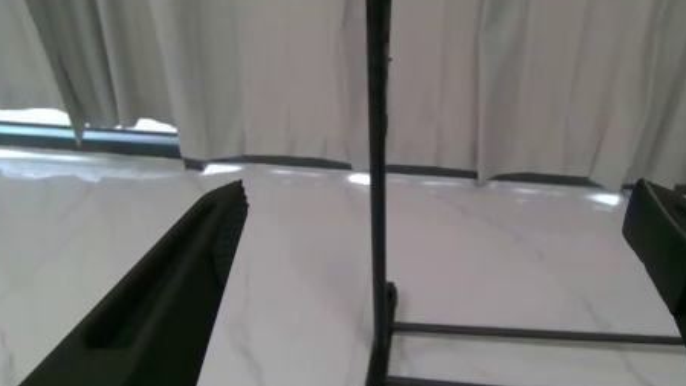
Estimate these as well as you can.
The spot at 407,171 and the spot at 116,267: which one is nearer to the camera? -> Looks like the spot at 116,267.
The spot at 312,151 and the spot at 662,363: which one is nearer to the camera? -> Looks like the spot at 662,363.
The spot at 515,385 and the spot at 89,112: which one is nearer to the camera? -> Looks like the spot at 515,385.
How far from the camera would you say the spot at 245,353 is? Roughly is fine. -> It's about 1.0 meters away.
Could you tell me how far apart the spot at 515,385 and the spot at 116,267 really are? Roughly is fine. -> Looks like 1.0 meters.
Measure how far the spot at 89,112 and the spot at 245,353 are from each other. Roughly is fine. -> 1.1 meters
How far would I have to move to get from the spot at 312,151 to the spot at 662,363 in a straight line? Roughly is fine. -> 1.2 meters
